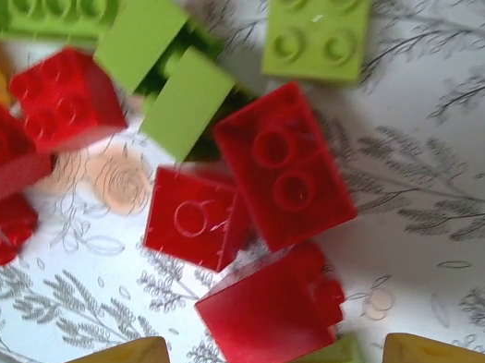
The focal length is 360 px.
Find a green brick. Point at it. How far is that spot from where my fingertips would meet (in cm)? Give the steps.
Where the fingertips would meet: pixel (276, 351), depth ~ 9.3 cm
Green brick: pixel (317, 31), depth ~ 11.2 cm
Ahead = object depth - fingertip depth = 11.2 - 9.3 = 1.9 cm
Right of the fingertips ~ 1.3 cm
Down from the fingertips ~ -9.3 cm
Distance = sqrt(ahead**2 + right**2 + down**2) = sqrt(1.9**2 + 1.3**2 + (-9.3)**2) = 9.6 cm
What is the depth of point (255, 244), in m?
0.149
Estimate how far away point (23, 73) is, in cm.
13.9
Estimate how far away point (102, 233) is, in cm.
16.5
